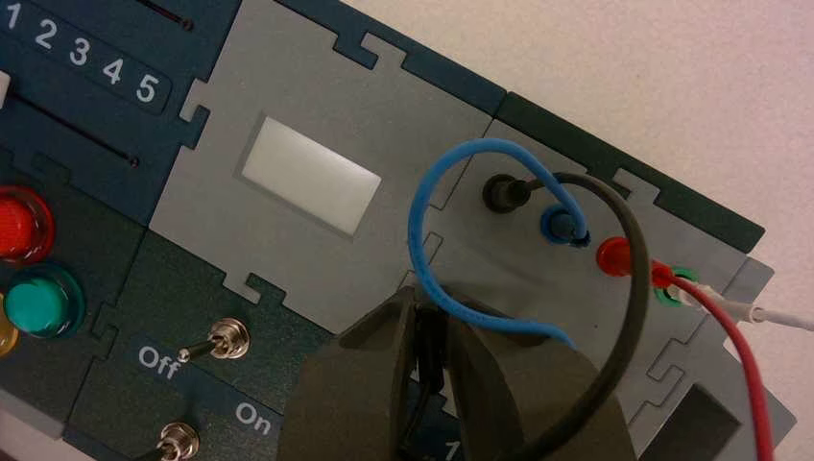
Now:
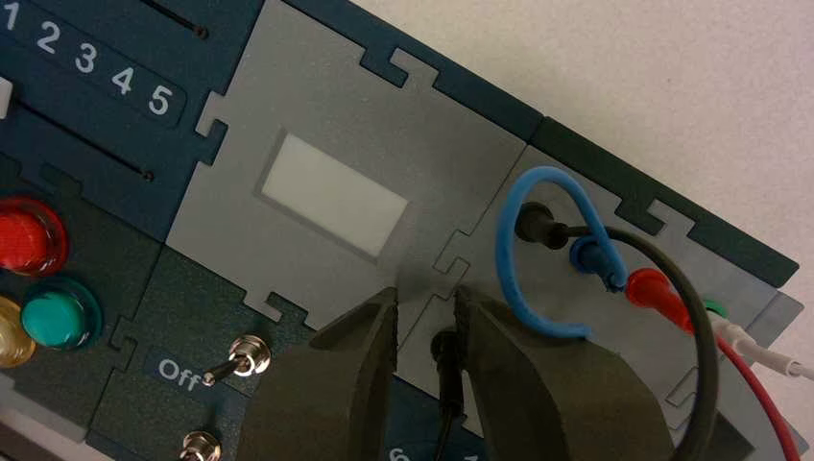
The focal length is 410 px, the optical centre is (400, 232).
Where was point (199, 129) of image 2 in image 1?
[182, 114]
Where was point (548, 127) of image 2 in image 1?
[512, 101]
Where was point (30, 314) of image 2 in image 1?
[14, 301]
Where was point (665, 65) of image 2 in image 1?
[634, 62]
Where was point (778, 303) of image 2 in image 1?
[748, 268]
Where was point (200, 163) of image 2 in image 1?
[183, 148]
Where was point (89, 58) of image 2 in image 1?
[83, 51]
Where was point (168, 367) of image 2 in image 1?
[148, 354]
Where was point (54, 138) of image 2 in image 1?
[46, 128]
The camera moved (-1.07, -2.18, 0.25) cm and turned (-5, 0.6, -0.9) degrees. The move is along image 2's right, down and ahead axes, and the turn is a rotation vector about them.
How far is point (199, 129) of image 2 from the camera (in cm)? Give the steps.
Match in image 1: (182, 114)
Lens distortion: small
Without the rotation = (182, 114) rotated by (5, -0.6, 0.9) degrees = (172, 70)
Shift in y = 70 - 129 = -59 px
Pixels from centre = 70 - 232 = -162 px
Depth = (focal length * move down - pixels from centre * move ahead) / shift = (410 * (-2.18) - (-162) * 0.25) / (-59) = (-893.8 - (-40.5)) / (-59) = -853.3 / (-59) = 14.5 cm
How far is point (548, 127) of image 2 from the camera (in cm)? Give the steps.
Match in image 1: (512, 101)
Lens distortion: small
Without the rotation = (512, 101) rotated by (5, -0.6, 0.9) degrees = (513, 63)
Shift in y = 63 - 127 = -64 px
Pixels from centre = 63 - 232 = -169 px
Depth = (focal length * move down - pixels from centre * move ahead) / shift = (410 * (-2.18) - (-169) * 0.25) / (-64) = (-893.8 - (-42.25)) / (-64) = -851.55 / (-64) = 13.3 cm
